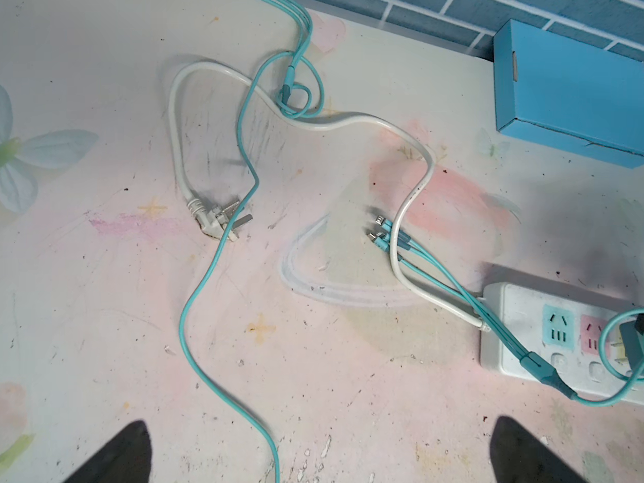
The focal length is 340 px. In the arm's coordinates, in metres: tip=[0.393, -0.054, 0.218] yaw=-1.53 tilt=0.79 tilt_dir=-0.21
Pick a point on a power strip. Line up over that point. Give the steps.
Power strip: at (555, 326)
Going straight down, the gripper lands at: (261, 367)
Offset right in the picture ≈ 0.266 m
Offset up in the picture ≈ 0.030 m
Picture right, in the arm's axes = (cos(yaw), sin(yaw)) = (cos(-1.53), sin(-1.53)) = (0.041, -0.999)
Picture up, in the arm's axes = (-sin(yaw), cos(yaw)) = (0.999, 0.041)
Move = offset right × picture right + offset up × picture up = 0.266 × (0.041, -0.999) + 0.030 × (0.999, 0.041) = (0.041, -0.265) m
Target = tip + move = (0.393, -0.054) + (0.041, -0.265) = (0.434, -0.319) m
Length of the move = √(0.041² + (-0.265)²) = 0.268 m
Lined up before the move (within 0.02 m)? 0.268 ≥ 0.02, so no
